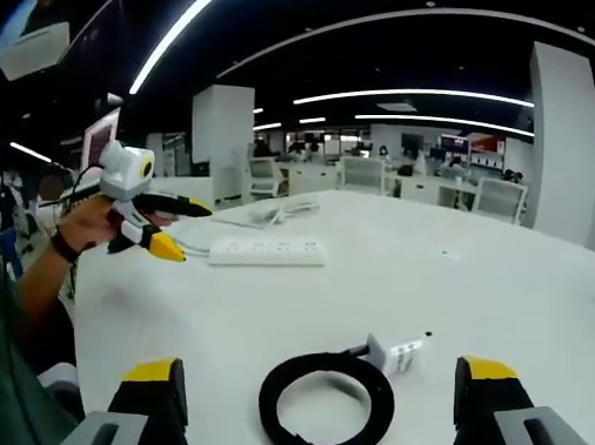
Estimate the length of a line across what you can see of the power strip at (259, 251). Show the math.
Actual span: about 20.8 cm
Endpoints: (208, 251), (325, 251)
Span in the image = 325 - 208 = 117 px
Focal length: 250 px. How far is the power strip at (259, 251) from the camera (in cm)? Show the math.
Distance from the camera = focal length * actual span / span in the image = 250 * 20.8 / 117 = 44.4 cm
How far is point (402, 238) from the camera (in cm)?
55.8
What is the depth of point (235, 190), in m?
4.247
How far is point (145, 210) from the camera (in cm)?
31.6
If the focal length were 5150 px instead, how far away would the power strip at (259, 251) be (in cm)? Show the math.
Distance from the camera = focal length * actual span / span in the image = 5150 * 20.8 / 117 = 915.6 cm
